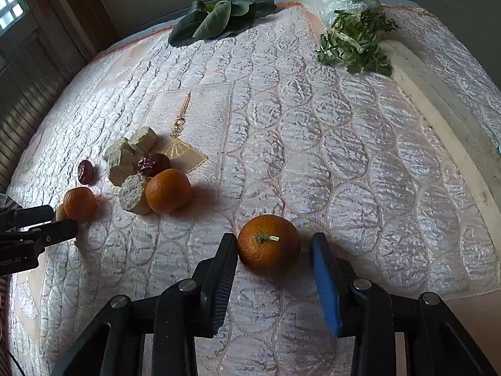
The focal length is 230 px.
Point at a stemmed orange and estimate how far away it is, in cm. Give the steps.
Pixel: (269, 244)
Edge pixels: (238, 247), (300, 243)
Size in pixels = sqrt((300 - 238)**2 + (247 - 243)**2) = 62 px
Real size ~ 3.1 cm
Depth = focal length * real size / size in pixels = 230 * 3.1 / 62 = 11.5 cm
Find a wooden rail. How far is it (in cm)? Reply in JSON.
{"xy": [470, 159], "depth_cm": 10.9}
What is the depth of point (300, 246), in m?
0.114
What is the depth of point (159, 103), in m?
0.228
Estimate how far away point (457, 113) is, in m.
0.125
